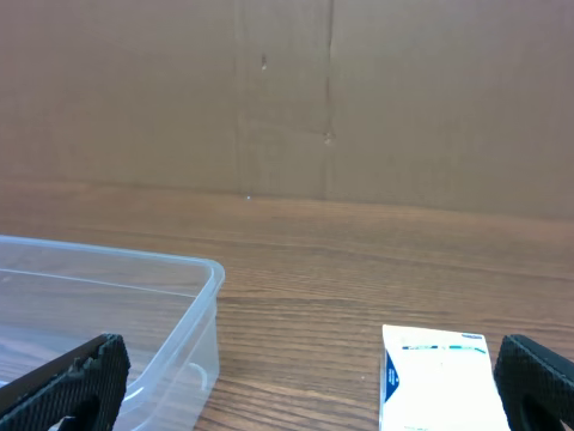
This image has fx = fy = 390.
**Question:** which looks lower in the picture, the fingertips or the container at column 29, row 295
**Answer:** The fingertips

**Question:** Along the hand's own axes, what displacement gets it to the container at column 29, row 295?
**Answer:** Left by 25.7 centimetres, then down by 14.5 centimetres, then forward by 21.8 centimetres

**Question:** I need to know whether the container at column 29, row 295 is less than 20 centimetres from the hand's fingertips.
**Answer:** No

